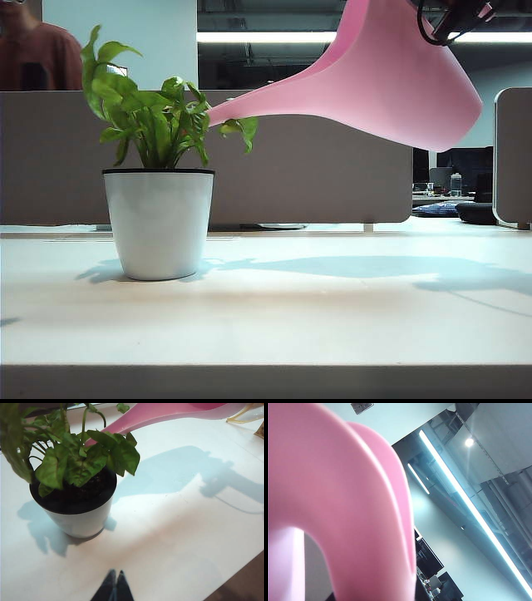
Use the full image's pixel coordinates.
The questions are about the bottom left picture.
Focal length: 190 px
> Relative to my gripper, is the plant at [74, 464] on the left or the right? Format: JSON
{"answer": "left"}
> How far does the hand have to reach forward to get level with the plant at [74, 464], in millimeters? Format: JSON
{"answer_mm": 145}
